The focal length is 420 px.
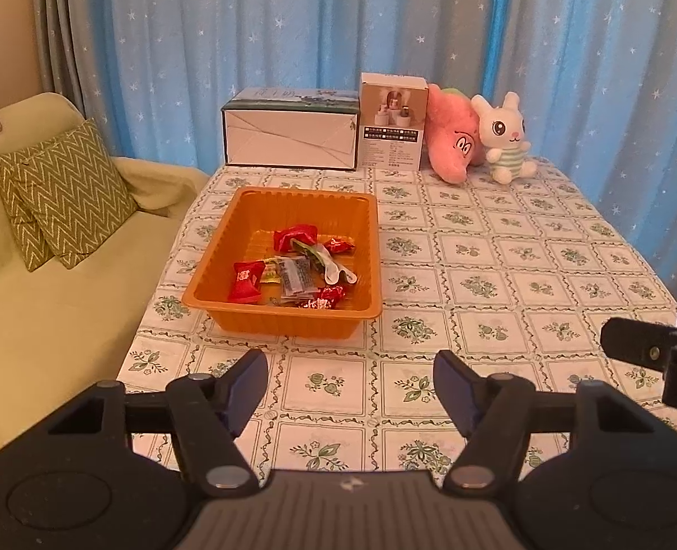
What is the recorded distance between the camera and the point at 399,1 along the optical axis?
89.3cm

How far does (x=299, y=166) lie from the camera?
84.2 centimetres

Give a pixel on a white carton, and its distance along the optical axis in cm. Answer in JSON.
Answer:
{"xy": [292, 137], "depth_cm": 80.6}

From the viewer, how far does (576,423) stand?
2.81 inches

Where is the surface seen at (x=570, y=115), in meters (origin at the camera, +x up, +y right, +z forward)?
(0.432, 0.636, 0.956)

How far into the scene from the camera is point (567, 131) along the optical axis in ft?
3.236

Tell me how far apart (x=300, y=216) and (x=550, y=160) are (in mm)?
805

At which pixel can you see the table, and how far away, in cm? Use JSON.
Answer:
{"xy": [502, 266], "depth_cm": 60.9}

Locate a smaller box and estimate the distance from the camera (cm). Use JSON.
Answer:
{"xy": [394, 126], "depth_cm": 80.5}

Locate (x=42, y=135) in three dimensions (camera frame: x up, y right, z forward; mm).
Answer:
(444, -979, 1061)

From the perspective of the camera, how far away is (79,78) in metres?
1.211

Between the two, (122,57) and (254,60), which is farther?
(122,57)

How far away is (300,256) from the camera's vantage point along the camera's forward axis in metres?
0.589

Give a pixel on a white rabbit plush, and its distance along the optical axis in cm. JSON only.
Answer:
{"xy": [504, 140], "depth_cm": 78.3}

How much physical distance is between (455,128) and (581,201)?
0.324 m

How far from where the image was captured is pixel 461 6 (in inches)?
31.57

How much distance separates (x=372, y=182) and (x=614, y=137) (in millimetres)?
748

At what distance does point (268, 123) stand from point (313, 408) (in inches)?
23.20

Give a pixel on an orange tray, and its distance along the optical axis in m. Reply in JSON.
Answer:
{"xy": [367, 261], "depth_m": 0.511}

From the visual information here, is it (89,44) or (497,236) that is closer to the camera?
(497,236)

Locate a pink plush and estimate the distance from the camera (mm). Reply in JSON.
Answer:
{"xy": [451, 143], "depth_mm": 816}

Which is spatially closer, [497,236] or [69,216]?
[497,236]

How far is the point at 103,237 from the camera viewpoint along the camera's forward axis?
1183 mm
